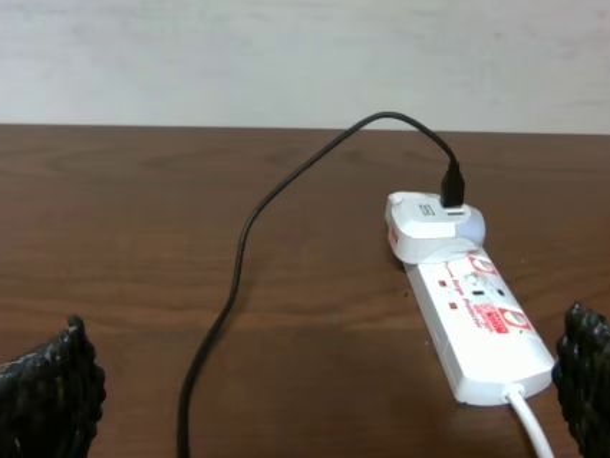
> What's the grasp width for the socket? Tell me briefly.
I'd put it at 63 millimeters.
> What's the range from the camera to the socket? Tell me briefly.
The depth is 298 millimeters.
